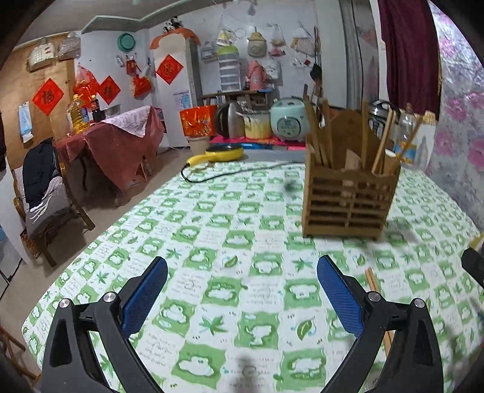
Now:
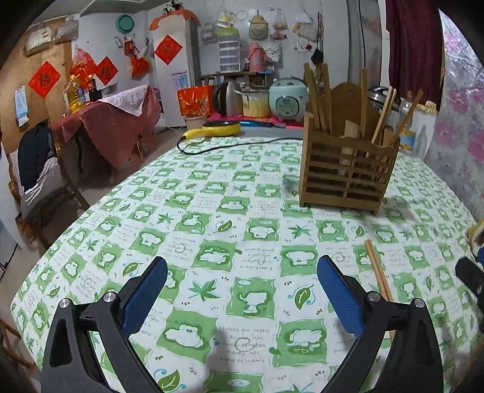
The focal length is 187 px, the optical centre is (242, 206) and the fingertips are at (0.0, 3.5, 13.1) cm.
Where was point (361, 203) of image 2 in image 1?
[362, 231]
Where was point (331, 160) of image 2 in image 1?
[332, 192]
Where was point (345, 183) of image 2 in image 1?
[347, 214]
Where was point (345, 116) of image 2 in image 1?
[346, 146]
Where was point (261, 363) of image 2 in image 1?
[266, 387]
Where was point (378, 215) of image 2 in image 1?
[380, 240]
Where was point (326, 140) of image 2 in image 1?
[328, 174]
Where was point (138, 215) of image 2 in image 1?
[146, 249]
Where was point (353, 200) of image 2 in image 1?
[354, 229]
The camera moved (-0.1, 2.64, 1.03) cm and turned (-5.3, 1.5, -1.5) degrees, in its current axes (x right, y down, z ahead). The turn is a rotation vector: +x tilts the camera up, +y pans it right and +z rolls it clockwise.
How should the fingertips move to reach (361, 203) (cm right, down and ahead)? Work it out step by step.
Match in image 1: (362, 231)
Lens distortion: too large to triangulate
Depth by eye ≈ 25.2 cm
Right of the camera ≈ 18.6 cm
Down from the camera ≈ -0.4 cm
Offset = (right, down, depth) − fingertips = (18.6, -0.4, 25.2) − (0.0, 3.5, 13.1) = (18.6, -3.9, 12.1) cm
Is that point where the fingertips would close? no
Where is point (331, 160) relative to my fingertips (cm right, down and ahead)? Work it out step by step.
Match in image 1: (332, 192)
Lens distortion: too large to triangulate
Depth by eye ≈ 23.3 cm
Right of the camera ≈ 12.2 cm
Down from the camera ≈ -6.4 cm
Offset = (right, down, depth) − fingertips = (12.2, -6.4, 23.3) − (0.0, 3.5, 13.1) = (12.2, -9.9, 10.2) cm
Is that point where the fingertips would close? no
